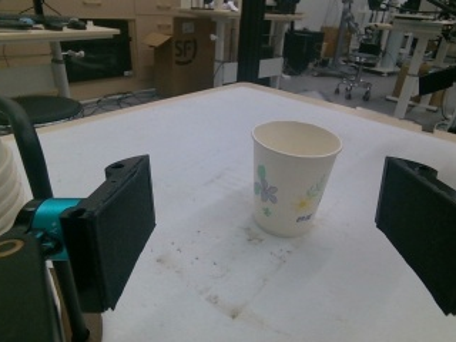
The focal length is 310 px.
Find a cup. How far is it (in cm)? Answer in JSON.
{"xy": [282, 185], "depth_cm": 23.3}
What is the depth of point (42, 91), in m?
1.747
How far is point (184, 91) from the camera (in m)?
2.676
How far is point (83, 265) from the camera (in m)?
0.069
